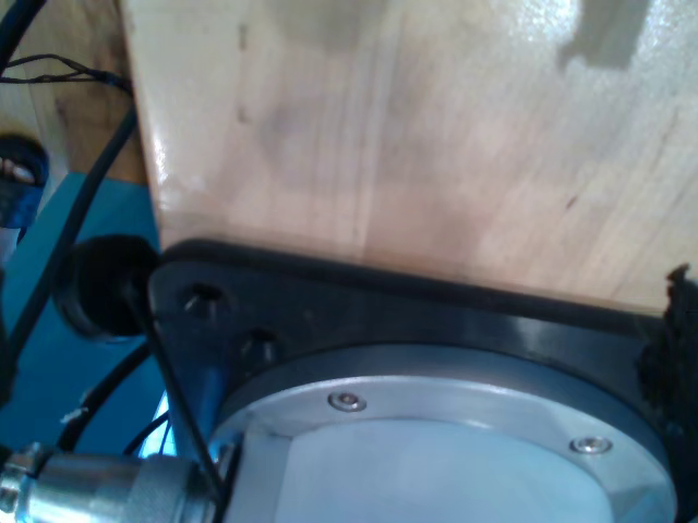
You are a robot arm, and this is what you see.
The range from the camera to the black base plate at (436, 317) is 5.4 in.
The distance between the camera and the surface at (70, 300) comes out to 5.9 in.
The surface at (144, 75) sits 4.3 in from the camera.
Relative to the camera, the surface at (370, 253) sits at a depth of 5.2 in.
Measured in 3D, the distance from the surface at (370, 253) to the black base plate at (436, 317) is 0.8 in.
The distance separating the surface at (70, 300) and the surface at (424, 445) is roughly 3.3 in.
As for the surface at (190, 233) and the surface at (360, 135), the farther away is the surface at (190, 233).
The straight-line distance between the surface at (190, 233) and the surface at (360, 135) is 1.7 in.
